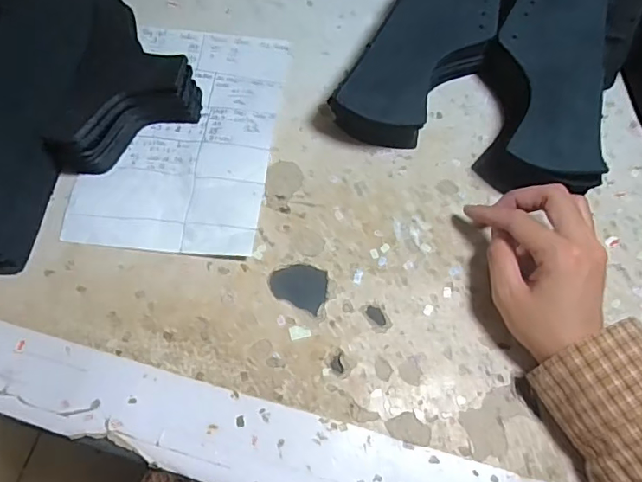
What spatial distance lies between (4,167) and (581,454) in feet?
1.434

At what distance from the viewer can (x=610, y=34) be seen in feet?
1.398

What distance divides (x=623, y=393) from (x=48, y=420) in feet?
1.171

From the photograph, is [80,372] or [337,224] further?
[337,224]

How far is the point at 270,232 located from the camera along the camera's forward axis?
1.302 feet

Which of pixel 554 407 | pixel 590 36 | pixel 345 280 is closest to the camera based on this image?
pixel 554 407

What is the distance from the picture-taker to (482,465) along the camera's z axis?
1.107 ft

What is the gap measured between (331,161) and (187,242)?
132 millimetres

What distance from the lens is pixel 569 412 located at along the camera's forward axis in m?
0.325

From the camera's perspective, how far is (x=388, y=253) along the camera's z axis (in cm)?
39.5

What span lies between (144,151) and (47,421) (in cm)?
21.4

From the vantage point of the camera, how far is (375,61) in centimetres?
40.3

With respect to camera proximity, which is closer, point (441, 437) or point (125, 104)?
point (441, 437)

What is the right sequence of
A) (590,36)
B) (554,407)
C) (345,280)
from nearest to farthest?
1. (554,407)
2. (345,280)
3. (590,36)

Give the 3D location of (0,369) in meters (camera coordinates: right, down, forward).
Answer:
(-0.220, 0.089, 0.350)

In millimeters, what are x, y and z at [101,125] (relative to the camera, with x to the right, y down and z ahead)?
(-164, -86, 389)

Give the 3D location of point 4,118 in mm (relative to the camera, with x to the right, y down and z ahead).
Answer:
(-229, -89, 377)

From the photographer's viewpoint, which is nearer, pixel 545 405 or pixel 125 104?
pixel 545 405

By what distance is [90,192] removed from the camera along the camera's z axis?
0.402 meters

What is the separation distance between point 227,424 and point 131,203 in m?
0.182

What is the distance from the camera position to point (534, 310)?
1.097 feet

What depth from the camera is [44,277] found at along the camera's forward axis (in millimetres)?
377

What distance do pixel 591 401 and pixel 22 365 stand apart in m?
0.369
